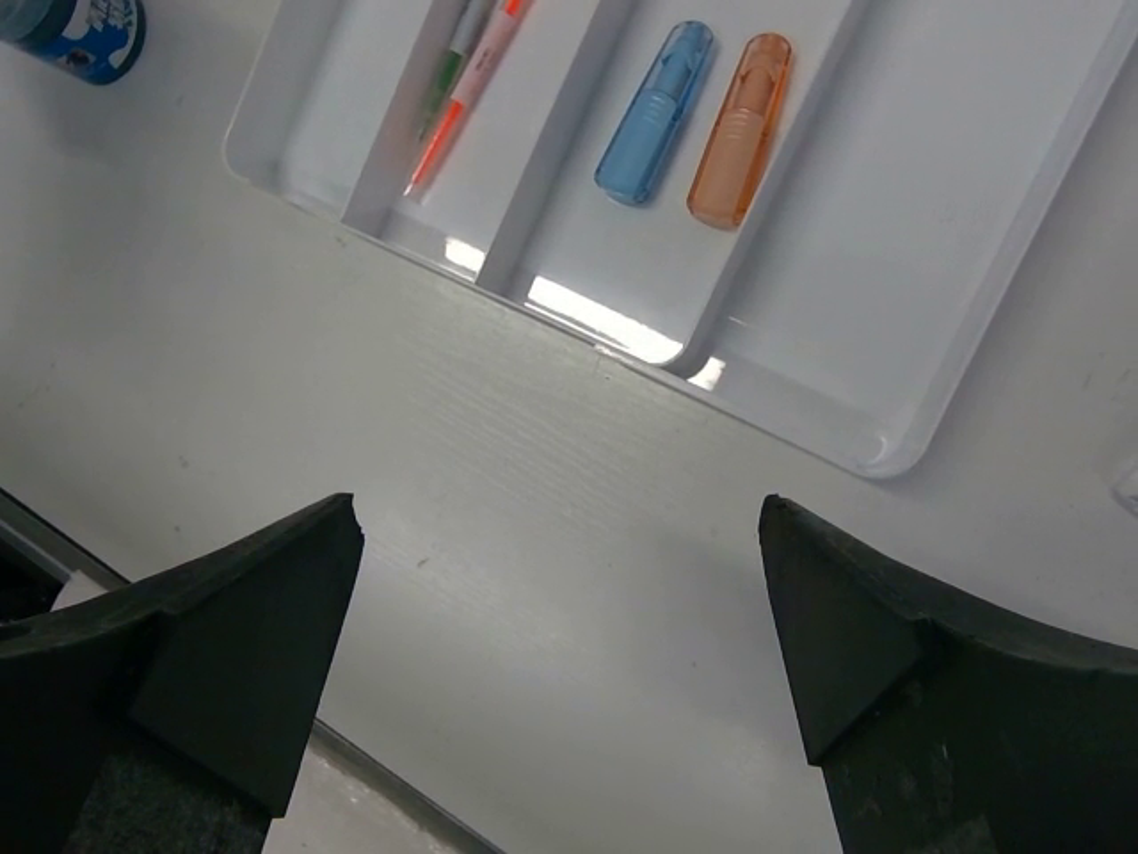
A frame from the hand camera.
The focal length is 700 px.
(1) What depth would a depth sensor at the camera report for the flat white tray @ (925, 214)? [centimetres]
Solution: roughly 29.6 cm
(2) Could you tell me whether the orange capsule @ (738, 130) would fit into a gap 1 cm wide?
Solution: no
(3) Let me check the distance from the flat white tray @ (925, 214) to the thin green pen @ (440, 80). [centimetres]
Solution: roughly 24.1 cm
